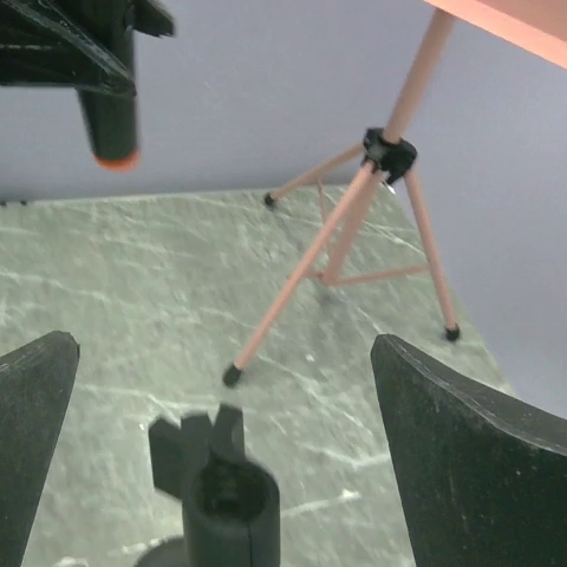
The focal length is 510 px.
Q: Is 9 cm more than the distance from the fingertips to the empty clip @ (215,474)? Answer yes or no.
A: no
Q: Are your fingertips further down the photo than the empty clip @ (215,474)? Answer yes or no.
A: no
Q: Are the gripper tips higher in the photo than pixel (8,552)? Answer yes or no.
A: yes
